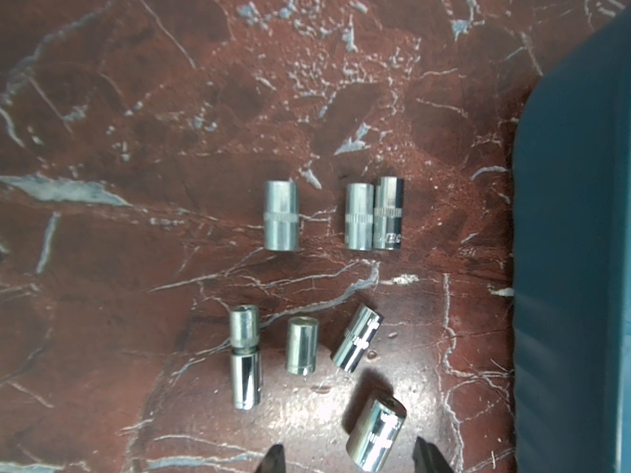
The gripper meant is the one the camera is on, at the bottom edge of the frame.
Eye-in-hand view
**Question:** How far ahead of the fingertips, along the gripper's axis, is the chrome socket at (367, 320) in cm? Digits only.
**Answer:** 4.5

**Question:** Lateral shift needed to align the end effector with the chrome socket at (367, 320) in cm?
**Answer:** right by 0.6

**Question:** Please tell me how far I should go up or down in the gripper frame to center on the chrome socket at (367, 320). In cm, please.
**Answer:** up by 1.5

